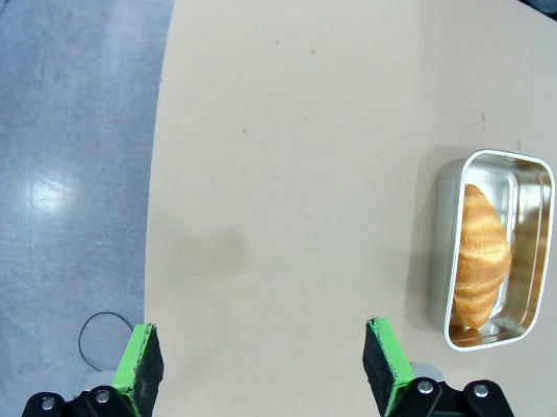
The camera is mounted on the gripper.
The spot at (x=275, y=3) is 0.0cm above the table.
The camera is 32.7cm above the table.
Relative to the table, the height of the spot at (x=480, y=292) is 4.6cm.
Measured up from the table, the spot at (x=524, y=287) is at 3.5cm.
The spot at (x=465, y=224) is 4.2cm above the table.
